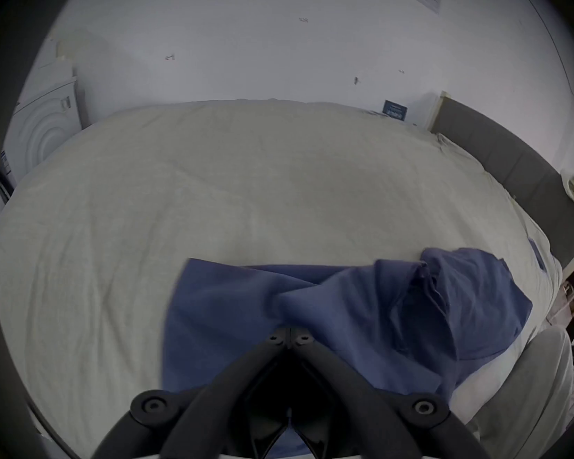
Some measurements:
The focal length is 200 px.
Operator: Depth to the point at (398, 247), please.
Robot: 22.6 cm
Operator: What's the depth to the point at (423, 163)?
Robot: 46.8 cm
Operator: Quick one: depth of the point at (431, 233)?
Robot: 25.8 cm
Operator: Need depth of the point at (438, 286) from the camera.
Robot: 14.4 cm
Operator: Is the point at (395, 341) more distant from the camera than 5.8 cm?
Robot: yes
